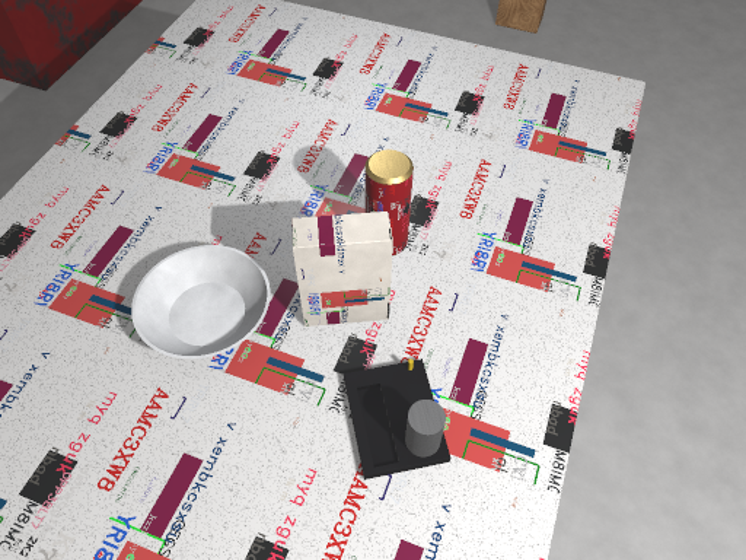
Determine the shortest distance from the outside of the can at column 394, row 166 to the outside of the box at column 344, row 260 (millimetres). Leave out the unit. 51
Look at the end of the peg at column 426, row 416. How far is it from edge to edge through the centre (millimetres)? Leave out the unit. 35
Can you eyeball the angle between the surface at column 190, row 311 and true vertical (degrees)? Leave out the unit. 90
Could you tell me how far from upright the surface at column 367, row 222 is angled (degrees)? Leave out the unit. 90
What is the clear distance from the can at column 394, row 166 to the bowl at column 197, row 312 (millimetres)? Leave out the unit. 133
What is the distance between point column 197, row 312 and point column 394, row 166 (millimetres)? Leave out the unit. 277
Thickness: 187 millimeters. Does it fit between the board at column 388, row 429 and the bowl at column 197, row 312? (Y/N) N.
